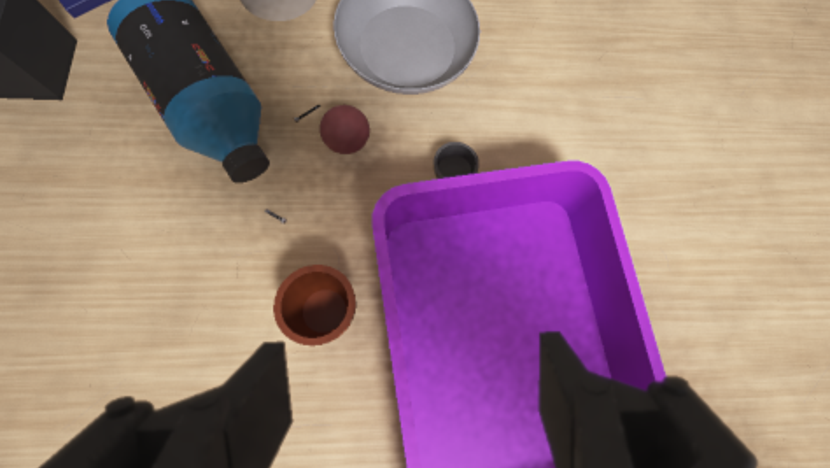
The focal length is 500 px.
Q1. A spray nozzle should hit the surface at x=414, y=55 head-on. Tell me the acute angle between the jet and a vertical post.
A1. 0 deg

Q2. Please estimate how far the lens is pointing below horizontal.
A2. 76 deg

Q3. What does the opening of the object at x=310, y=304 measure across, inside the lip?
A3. 4.4 centimetres

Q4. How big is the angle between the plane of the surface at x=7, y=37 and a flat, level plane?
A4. 90 deg

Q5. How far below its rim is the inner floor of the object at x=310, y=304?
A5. 4.3 centimetres

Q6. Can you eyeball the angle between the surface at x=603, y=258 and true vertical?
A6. 0 deg

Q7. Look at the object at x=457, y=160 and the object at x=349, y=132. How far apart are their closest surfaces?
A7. 5.5 centimetres

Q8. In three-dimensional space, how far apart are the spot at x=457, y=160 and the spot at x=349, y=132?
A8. 9.4 centimetres

